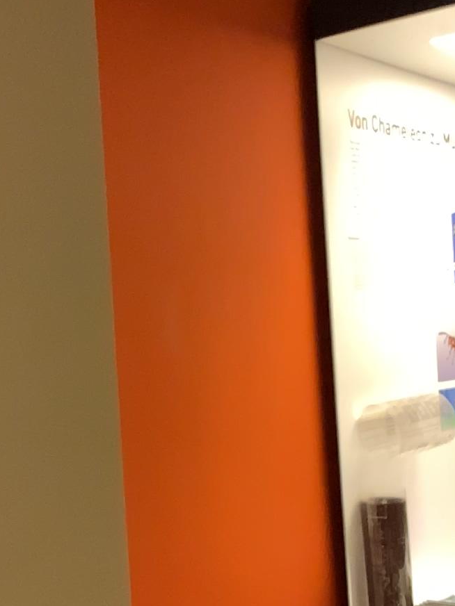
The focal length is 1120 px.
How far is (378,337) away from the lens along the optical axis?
2.20 meters

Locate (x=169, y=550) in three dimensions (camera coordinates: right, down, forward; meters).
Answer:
(-0.09, 0.38, 1.70)

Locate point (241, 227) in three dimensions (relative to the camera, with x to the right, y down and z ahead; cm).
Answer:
(2, -13, 190)

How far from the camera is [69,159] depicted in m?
1.39

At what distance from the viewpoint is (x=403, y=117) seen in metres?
2.36

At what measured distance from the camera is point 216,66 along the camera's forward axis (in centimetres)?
188

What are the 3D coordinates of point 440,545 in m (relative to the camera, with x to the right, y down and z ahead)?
(0.45, 0.51, 2.37)

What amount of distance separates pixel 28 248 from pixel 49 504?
0.31 meters

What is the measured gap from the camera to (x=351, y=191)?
7.07 ft

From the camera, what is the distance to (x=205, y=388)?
5.88 ft

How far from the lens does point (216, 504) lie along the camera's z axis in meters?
1.79

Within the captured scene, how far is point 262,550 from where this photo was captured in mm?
1880

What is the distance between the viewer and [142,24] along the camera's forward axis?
5.68 ft
